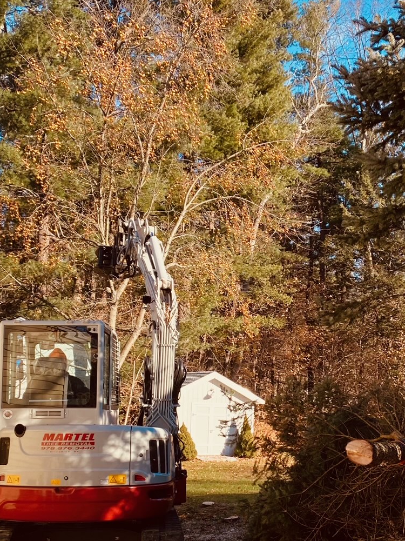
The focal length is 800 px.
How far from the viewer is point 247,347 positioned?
101ft

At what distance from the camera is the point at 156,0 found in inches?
980

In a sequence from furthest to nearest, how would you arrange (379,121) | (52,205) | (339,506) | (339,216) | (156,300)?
(339,216) > (52,205) > (156,300) > (339,506) > (379,121)

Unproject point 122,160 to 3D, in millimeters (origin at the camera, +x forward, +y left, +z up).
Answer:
(18668, 1811, 2481)

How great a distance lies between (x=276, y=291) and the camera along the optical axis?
30088 mm

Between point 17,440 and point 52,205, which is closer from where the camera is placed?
point 17,440

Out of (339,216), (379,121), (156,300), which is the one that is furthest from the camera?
(339,216)

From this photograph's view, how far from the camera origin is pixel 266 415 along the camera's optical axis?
10376 mm

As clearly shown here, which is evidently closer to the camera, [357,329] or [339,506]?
[339,506]

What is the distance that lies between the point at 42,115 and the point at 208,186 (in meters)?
4.24

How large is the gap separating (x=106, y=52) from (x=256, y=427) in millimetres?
16254

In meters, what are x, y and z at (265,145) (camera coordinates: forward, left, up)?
(20.44, -1.61, 3.13)

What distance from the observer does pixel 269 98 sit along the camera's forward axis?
2686 cm

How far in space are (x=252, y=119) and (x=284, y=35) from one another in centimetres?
782

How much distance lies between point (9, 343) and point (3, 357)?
0.18m

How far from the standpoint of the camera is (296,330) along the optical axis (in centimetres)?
3412

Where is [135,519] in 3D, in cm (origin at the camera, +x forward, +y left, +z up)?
(881, 75, -279)

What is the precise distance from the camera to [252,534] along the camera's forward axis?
988 cm

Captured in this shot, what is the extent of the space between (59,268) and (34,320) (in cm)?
969

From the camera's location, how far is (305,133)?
98.8ft

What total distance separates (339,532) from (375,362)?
42.3ft

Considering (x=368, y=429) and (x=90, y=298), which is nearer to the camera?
(x=368, y=429)

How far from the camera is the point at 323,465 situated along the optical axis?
8.92m
